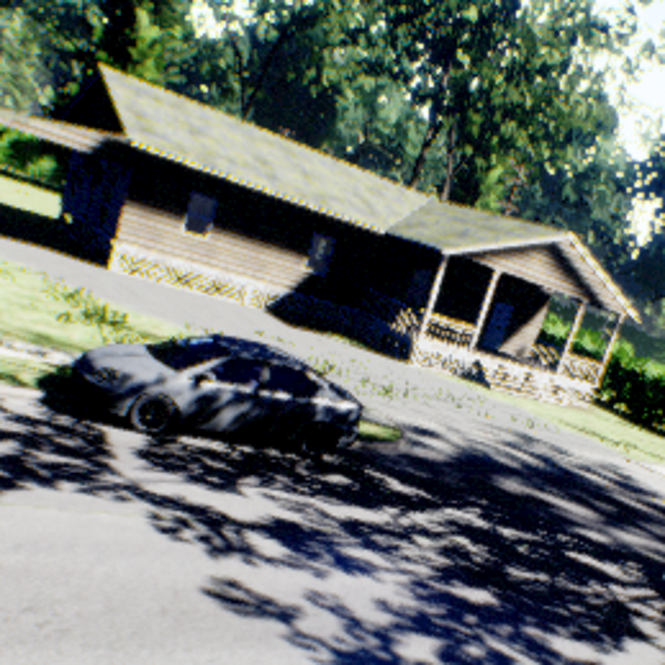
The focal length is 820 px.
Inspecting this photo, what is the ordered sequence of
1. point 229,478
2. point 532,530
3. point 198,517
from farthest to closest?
point 532,530
point 229,478
point 198,517

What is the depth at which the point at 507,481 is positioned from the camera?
1778 centimetres

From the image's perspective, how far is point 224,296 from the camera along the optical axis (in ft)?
110

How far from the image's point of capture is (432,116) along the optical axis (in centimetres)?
5861

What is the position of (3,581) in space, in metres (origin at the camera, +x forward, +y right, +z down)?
(7.99, -3.07, 2.40)

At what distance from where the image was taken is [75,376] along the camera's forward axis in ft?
46.5

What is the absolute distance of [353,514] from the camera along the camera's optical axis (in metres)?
12.7

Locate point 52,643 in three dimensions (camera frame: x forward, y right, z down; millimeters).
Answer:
(7148, -2401, 2713)

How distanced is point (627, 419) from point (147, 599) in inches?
1304

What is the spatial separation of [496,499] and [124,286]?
56.4 feet

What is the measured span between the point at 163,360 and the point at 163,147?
17635 millimetres

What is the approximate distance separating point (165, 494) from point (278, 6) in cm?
7441

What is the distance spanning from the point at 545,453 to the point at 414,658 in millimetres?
14783

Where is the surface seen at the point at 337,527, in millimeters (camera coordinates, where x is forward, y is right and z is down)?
(11890, 81, 2895)

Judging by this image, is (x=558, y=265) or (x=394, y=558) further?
(x=558, y=265)

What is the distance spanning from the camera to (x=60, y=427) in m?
13.0

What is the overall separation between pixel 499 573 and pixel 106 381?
6835 mm

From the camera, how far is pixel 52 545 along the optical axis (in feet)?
29.5

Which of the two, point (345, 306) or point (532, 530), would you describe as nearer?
point (532, 530)

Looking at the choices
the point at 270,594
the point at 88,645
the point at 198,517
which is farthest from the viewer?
the point at 198,517

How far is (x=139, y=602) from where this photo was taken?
8.23 metres

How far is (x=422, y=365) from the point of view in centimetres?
3312
